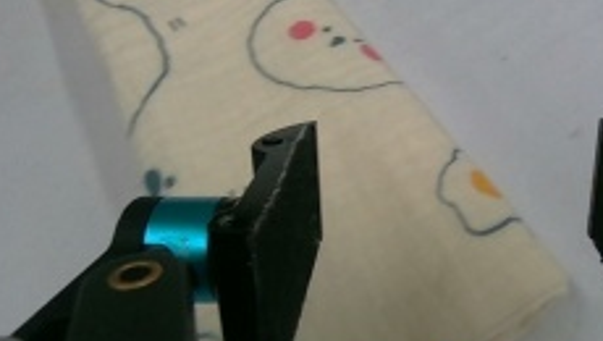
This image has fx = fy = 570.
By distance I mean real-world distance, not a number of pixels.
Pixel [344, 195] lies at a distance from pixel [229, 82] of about 58 millimeters.
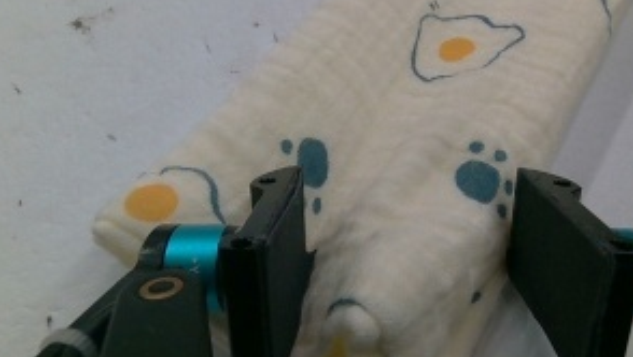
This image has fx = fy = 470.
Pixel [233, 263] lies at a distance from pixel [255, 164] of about 34 millimeters.
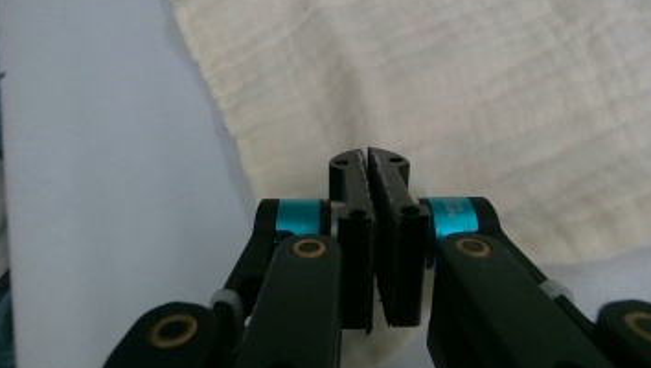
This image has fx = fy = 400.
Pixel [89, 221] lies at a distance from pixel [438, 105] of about 112 millimeters.
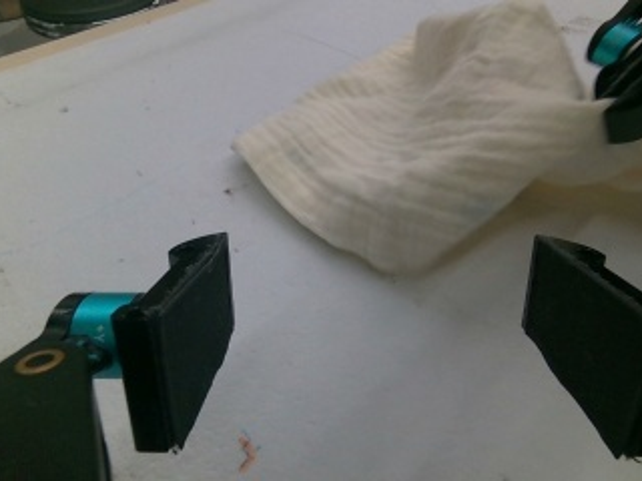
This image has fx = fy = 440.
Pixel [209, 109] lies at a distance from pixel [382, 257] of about 176 millimeters.
